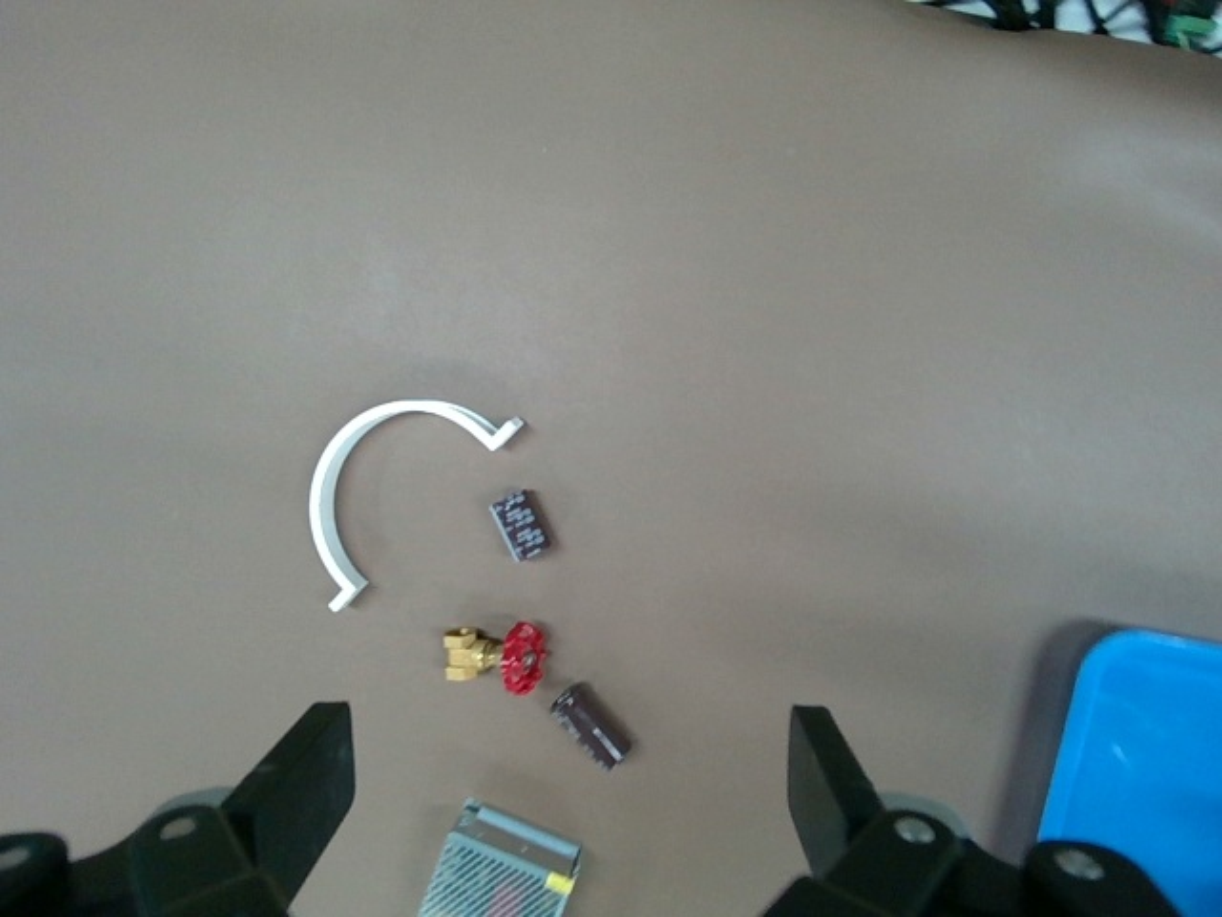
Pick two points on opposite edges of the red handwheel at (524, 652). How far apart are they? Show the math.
Real size: about 5.0 cm
Edge pixels: (517, 694), (529, 623)
Apparent size = sqrt((529 - 517)^2 + (694 - 623)^2) = 72 px
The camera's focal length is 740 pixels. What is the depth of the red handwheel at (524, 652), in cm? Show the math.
Distance from the camera = focal length * real size / apparent size = 740 * 5.0 / 72 = 51.4 cm
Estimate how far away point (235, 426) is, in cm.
57.1
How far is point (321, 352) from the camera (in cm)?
56.1
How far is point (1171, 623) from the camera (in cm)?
52.3
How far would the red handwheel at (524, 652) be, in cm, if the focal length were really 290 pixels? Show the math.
Distance from the camera = focal length * real size / apparent size = 290 * 5.0 / 72 = 20.1 cm
